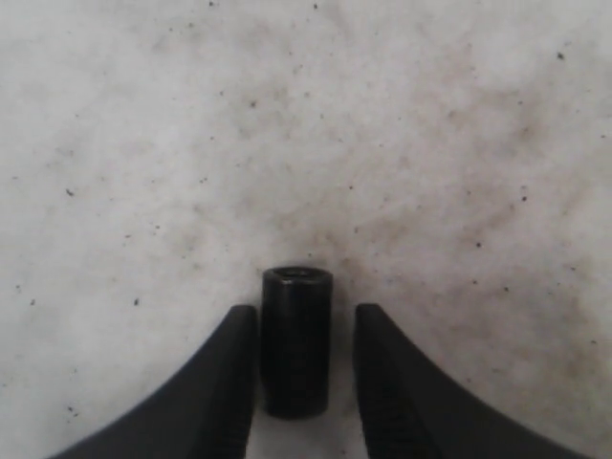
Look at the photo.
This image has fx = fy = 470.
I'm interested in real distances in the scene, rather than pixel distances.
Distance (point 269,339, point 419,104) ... 7 cm.
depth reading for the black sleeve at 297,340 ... 11 cm.
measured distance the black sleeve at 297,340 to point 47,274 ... 7 cm.
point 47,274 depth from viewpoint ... 13 cm.
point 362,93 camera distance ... 12 cm.
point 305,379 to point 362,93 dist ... 7 cm.
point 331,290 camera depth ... 12 cm.
